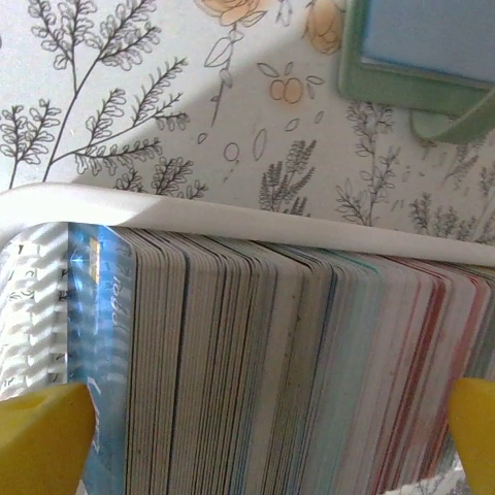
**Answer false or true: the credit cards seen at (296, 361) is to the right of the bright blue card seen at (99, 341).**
True.

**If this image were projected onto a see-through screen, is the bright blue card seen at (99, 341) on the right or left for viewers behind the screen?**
Right.

